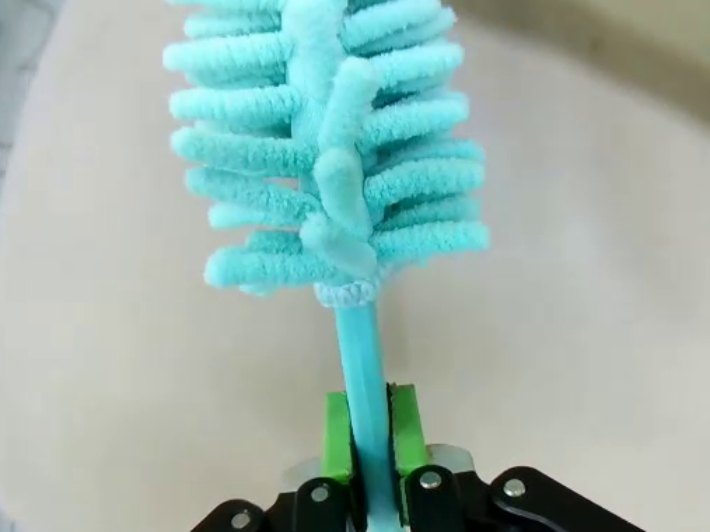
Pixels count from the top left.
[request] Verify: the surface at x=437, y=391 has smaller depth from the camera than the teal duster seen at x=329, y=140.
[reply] no
